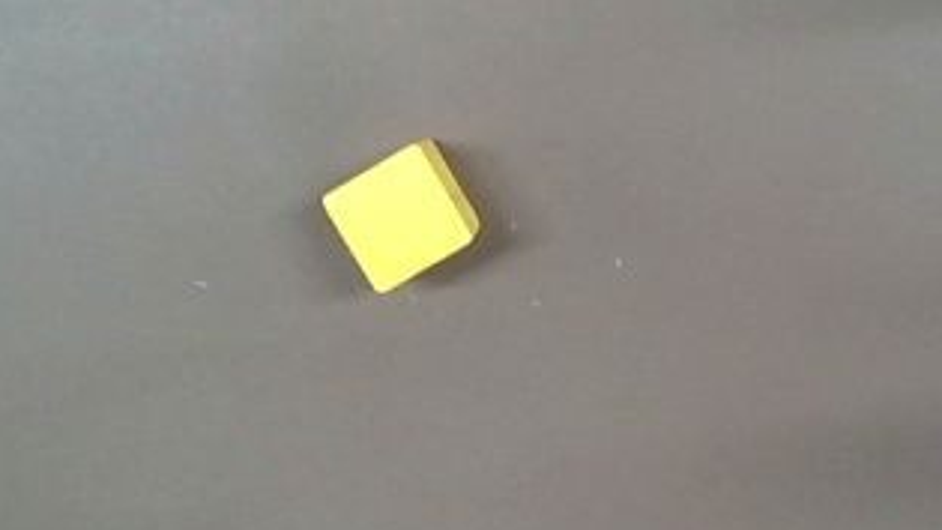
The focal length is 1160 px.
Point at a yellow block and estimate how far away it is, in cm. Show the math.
Position in the image: (405, 217)
Edges: (347, 251), (460, 183)
Size in pixels = √((460 - 347)² + (251 - 183)²) = 132 px
True size ≈ 5.7 cm
Distance from the camera = focal length × true size / size in pixels = 1160 × 5.7 / 132 = 50.1 cm
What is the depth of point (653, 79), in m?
0.538
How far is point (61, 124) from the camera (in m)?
0.540
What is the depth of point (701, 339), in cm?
56.0
